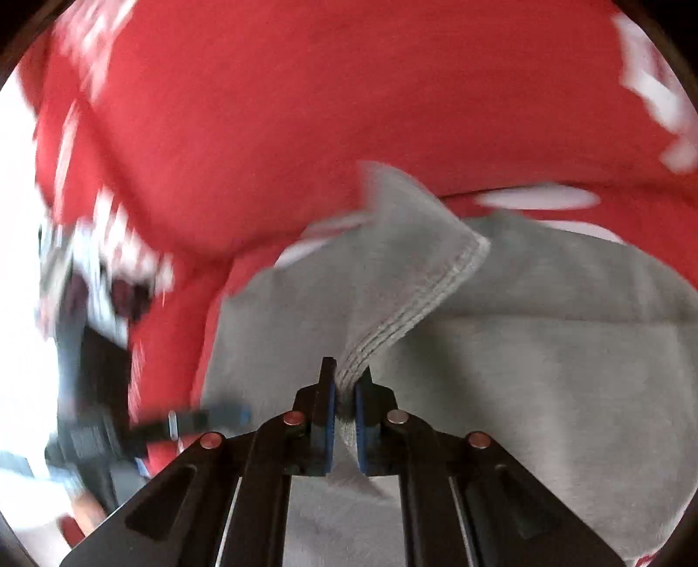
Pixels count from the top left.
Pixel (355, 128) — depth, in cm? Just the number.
13.2
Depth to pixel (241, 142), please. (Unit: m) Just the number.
0.156
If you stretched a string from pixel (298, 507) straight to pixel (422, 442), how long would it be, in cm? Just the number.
15.1
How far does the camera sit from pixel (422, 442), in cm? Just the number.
6.3
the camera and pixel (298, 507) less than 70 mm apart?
No.
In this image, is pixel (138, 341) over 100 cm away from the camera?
No.
